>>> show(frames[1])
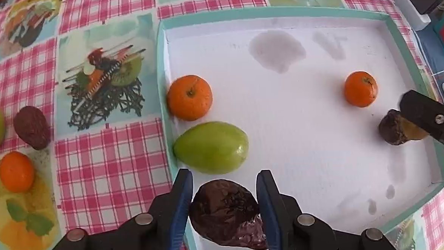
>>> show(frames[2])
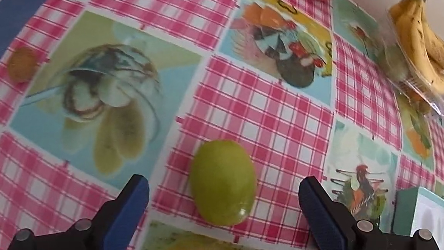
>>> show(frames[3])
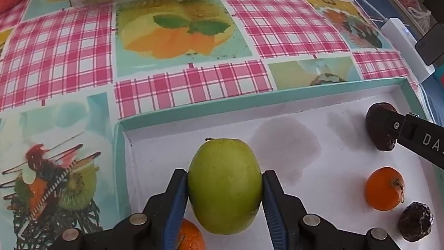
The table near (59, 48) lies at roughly 0.163 meters from the camera.
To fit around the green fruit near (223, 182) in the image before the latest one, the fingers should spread 0.038 meters.
